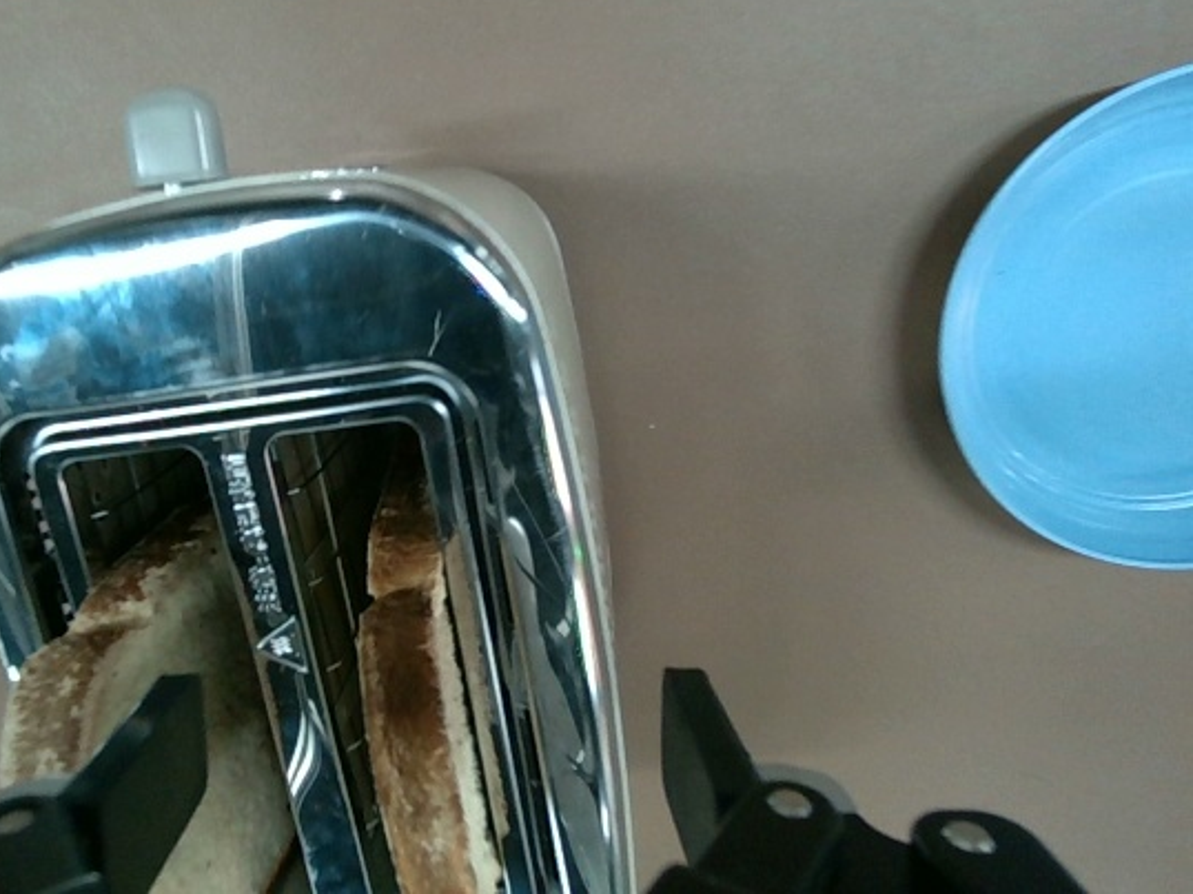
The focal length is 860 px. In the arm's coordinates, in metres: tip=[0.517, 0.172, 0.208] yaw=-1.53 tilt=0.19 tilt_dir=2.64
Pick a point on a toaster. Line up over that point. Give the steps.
Toaster: at (220, 340)
Going straight down, the gripper lands at: (456, 619)
Error right in the picture: about -0.053 m
Error up in the picture: about 0.061 m
Picture right, in the arm's axes = (cos(yaw), sin(yaw)) = (cos(-1.53), sin(-1.53)) = (0.041, -0.999)
Picture up, in the arm's axes = (-sin(yaw), cos(yaw)) = (0.999, 0.041)
Move = error right * picture right + error up * picture up = -0.053 * (0.041, -0.999) + 0.061 * (0.999, 0.041) = (0.059, 0.055) m
Target = tip + move = (0.517, 0.172) + (0.059, 0.055) = (0.576, 0.227) m
Distance to move = sqrt(0.059^2 + 0.055^2) = 0.081 m
Lined up to begin with (within 0.02 m)? 0.081 >= 0.02, so no
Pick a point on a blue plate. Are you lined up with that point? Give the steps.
Blue plate: at (1067, 322)
Going straight down, the gripper lands at: (456, 619)
Error right in the picture: about 0.223 m
Error up in the picture: about 0.029 m
Picture right, in the arm's axes = (cos(yaw), sin(yaw)) = (cos(-1.53), sin(-1.53)) = (0.041, -0.999)
Picture up, in the arm's axes = (-sin(yaw), cos(yaw)) = (0.999, 0.041)
Move = error right * picture right + error up * picture up = 0.223 * (0.041, -0.999) + 0.029 * (0.999, 0.041) = (0.038, -0.222) m
Target = tip + move = (0.517, 0.172) + (0.038, -0.222) = (0.555, -0.050) m
Distance to move = sqrt(0.038^2 + (-0.222)^2) = 0.225 m
Lined up (within 0.02 m)? 0.225 >= 0.02, so no
